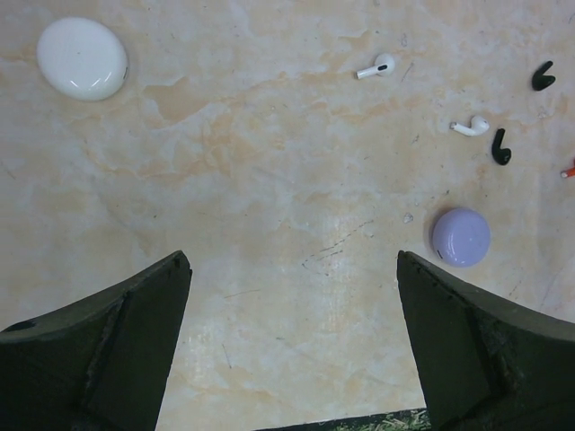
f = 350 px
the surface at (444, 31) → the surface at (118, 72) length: 26 cm
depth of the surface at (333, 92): 27 cm
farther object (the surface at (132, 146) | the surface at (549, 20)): the surface at (549, 20)
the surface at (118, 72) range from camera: 22 cm
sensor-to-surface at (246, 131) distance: 26 cm
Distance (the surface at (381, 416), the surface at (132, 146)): 29 cm
